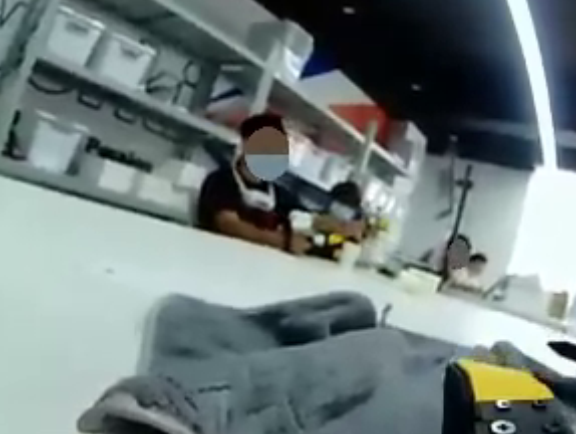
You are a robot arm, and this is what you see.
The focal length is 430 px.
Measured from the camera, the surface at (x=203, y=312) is 369 mm away.
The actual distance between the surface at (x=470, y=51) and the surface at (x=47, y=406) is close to 4102 mm.
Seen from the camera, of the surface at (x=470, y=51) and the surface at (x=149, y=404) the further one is the surface at (x=470, y=51).
